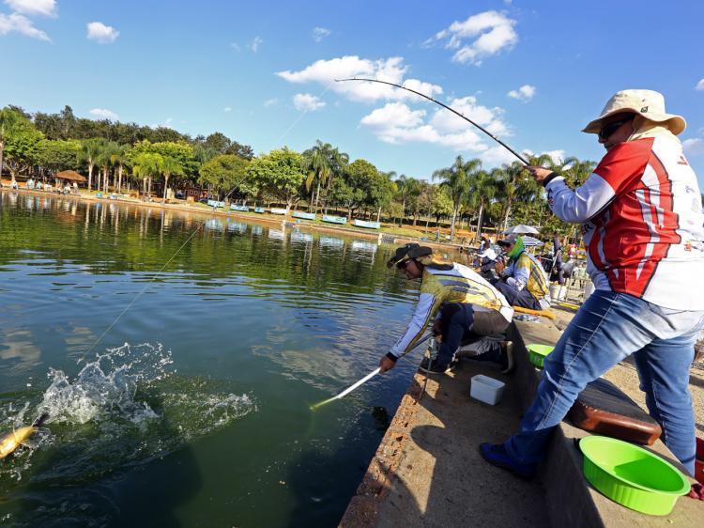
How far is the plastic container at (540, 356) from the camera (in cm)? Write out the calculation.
Edges: (526, 347), (554, 347)
Actual size ≈ 28.7 cm
Apparent size = 554 − 526 = 28 px
Focal length ≈ 400 px
Distance = focal length × actual size ÷ apparent size = 400 × 28.7 ÷ 28 = 410.0 cm
